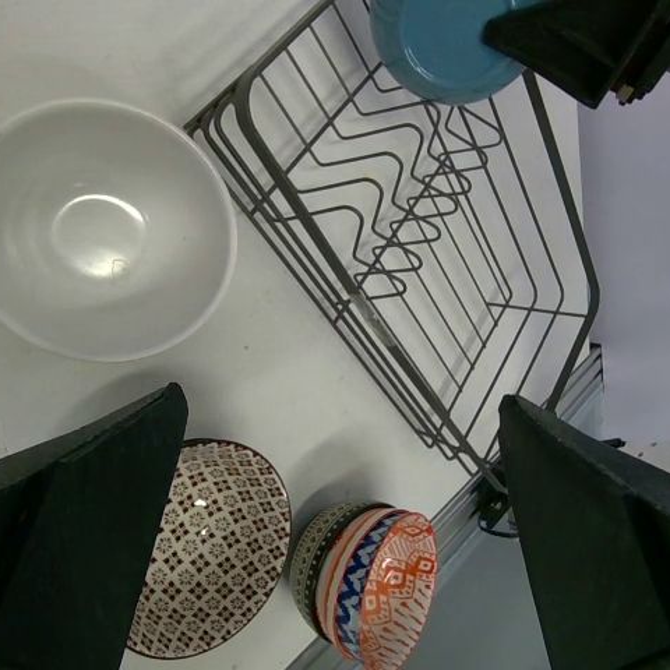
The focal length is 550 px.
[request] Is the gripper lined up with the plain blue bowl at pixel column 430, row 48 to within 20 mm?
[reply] no
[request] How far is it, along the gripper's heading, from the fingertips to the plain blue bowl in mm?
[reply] 268 mm
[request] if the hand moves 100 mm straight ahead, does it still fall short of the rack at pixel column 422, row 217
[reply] yes
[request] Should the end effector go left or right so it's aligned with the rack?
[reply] right
